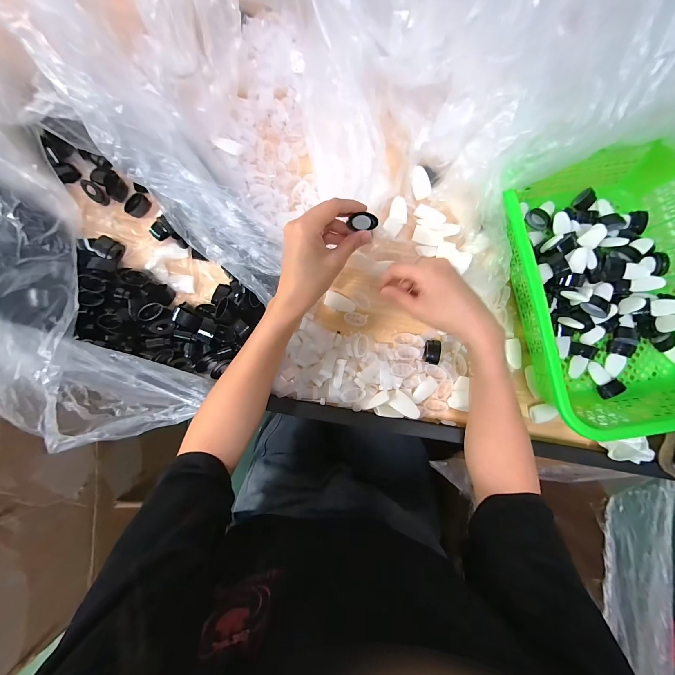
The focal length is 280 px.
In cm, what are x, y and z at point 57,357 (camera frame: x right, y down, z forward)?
(-30.6, 2.2, 31.1)

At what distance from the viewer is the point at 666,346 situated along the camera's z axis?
398 mm

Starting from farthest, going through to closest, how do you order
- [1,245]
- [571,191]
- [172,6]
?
[571,191] > [1,245] > [172,6]

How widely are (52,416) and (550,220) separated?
2.281 feet

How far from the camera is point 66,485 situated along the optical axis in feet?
1.726

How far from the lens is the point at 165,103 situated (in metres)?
0.310

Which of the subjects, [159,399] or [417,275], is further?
[159,399]

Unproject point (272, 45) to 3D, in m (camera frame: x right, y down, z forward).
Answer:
(-0.097, -0.435, 0.423)

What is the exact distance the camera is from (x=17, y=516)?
45.7 cm

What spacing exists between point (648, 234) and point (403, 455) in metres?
0.502

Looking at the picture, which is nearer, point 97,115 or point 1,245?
point 97,115

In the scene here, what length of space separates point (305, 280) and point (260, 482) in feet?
1.143

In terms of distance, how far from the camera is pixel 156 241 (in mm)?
407

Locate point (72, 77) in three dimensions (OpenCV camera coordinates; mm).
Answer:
(-246, -241, 265)

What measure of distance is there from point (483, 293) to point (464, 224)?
102mm

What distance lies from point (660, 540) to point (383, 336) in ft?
1.840

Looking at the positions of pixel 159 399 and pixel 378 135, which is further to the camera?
pixel 159 399

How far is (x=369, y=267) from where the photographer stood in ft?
1.369

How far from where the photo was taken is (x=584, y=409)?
0.378 m

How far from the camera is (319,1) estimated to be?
0.291m

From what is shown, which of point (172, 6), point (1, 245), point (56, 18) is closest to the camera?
point (56, 18)

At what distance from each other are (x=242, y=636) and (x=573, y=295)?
19.59 inches

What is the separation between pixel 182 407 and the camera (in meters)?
0.383
